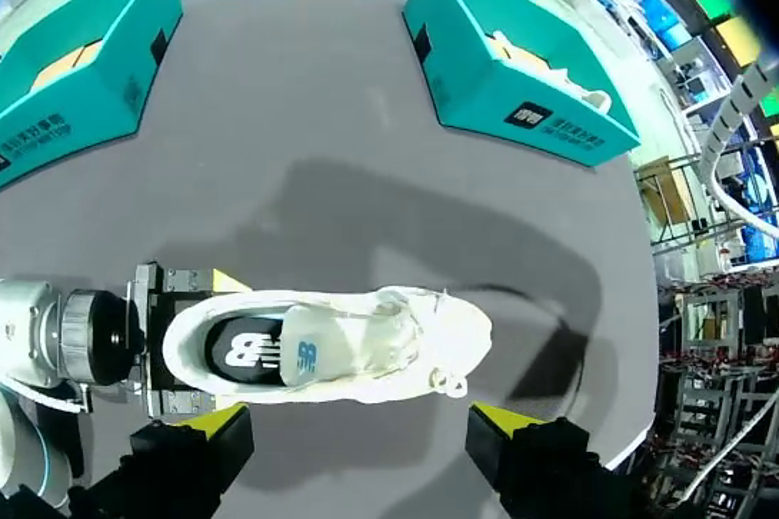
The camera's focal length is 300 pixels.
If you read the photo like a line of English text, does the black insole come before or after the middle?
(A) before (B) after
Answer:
(A) before
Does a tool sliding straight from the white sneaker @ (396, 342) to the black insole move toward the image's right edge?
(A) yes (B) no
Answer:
(B) no
